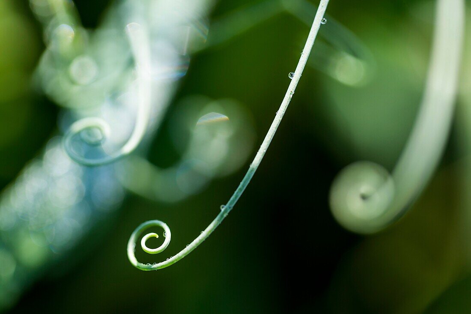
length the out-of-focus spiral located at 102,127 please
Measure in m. 0.026 metres
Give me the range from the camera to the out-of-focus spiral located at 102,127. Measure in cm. 11.2 centimetres
